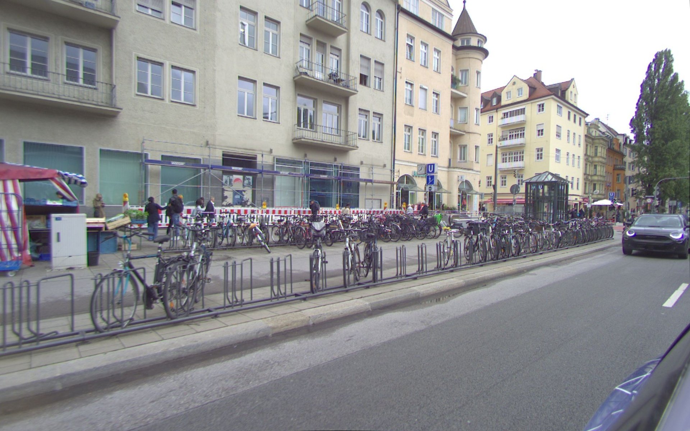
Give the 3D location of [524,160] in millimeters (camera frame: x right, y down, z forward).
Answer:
(28494, -7561, 55074)

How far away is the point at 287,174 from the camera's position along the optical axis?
73.3 feet

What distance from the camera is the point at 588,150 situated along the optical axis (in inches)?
2453

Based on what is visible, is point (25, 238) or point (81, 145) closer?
point (25, 238)

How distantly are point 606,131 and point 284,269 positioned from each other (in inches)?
3586

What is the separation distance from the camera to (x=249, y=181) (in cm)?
2125

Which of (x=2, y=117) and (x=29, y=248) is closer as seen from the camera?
(x=29, y=248)

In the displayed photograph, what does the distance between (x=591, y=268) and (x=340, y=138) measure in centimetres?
1912

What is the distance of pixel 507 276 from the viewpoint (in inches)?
327

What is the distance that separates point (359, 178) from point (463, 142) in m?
16.5

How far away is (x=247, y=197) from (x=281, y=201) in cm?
292

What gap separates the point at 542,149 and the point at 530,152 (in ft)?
19.5

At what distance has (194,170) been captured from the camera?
19546 mm

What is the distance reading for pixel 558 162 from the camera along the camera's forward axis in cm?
5352

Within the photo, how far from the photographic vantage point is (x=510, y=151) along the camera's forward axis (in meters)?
57.8

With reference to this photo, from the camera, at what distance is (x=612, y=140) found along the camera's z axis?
2897 inches

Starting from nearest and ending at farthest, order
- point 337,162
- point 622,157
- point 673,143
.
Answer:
1. point 337,162
2. point 673,143
3. point 622,157

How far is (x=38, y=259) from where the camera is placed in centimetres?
837

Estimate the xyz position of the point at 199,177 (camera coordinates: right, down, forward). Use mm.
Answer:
(-7691, -1771, 19536)

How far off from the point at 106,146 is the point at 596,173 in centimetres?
7534

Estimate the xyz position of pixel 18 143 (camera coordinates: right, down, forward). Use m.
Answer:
(-13.17, -2.69, 14.60)

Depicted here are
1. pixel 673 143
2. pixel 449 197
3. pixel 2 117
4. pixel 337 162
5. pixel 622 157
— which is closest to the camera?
pixel 2 117
